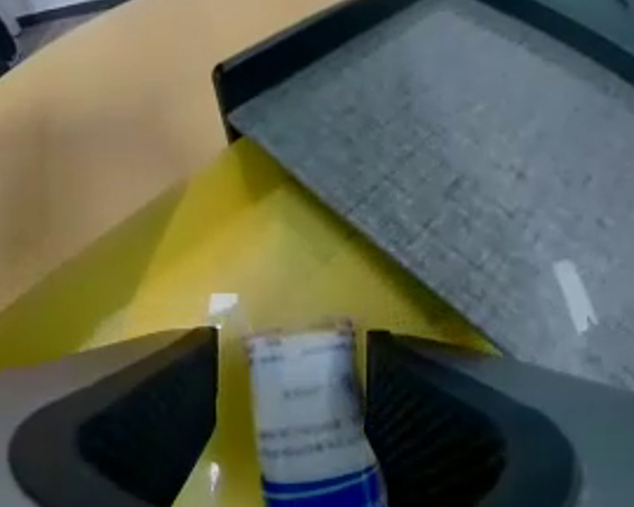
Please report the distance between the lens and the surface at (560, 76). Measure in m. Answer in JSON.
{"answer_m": 0.124}
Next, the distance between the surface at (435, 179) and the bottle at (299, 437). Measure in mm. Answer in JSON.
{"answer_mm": 83}
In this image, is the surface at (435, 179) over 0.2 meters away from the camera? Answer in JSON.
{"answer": false}
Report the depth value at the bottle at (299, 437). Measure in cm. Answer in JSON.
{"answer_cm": 9.7}
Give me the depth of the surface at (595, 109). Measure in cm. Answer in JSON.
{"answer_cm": 11.8}
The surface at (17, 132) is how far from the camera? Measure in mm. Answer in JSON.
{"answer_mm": 187}
